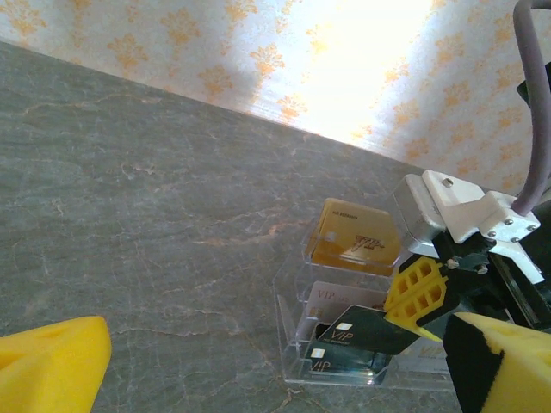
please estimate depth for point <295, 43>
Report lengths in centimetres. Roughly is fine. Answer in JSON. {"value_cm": 54}
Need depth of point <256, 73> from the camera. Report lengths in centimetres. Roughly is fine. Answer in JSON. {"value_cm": 57}
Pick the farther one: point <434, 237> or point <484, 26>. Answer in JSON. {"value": "point <484, 26>"}
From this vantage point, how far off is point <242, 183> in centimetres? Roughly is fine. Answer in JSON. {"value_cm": 45}
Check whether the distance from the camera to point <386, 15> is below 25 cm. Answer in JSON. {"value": false}
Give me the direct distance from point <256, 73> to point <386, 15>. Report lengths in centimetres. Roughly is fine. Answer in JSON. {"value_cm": 23}
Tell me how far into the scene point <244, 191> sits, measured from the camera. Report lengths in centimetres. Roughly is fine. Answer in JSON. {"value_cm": 44}
